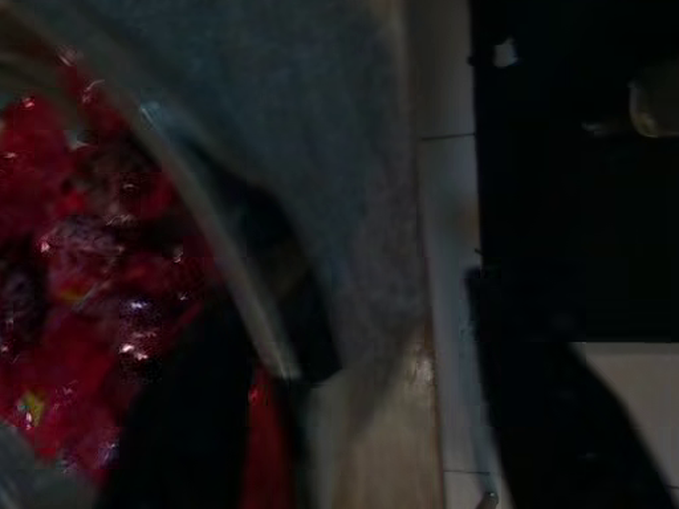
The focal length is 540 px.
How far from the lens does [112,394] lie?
154 mm

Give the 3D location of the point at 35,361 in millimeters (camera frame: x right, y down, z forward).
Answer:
(-90, 32, 160)

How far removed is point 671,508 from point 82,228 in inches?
5.59

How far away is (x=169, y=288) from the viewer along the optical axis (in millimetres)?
147

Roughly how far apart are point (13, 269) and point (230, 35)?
3.71 inches

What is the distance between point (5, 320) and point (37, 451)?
0.135 ft

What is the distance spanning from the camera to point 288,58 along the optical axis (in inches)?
5.45

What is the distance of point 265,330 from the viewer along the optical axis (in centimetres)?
8.9

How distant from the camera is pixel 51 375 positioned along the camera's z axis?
0.158 m

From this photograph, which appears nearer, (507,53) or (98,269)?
(98,269)

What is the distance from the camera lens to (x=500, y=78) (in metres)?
0.782

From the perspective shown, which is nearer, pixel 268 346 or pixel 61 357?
pixel 268 346

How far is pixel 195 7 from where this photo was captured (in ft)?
0.461

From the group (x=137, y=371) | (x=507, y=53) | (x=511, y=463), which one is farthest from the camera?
(x=507, y=53)

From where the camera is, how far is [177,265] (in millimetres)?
147

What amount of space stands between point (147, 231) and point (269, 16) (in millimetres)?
65

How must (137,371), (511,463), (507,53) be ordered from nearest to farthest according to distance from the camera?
(511,463) < (137,371) < (507,53)

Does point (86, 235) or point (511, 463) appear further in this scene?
point (86, 235)

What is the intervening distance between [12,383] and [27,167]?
2.59 inches

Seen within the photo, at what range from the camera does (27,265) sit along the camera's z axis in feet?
0.518

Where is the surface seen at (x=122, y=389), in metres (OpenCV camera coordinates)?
(-0.061, 0.038, 0.154)

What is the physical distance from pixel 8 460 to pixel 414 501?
0.446ft

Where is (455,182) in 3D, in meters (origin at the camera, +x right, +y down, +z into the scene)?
(0.176, -0.110, 0.822)
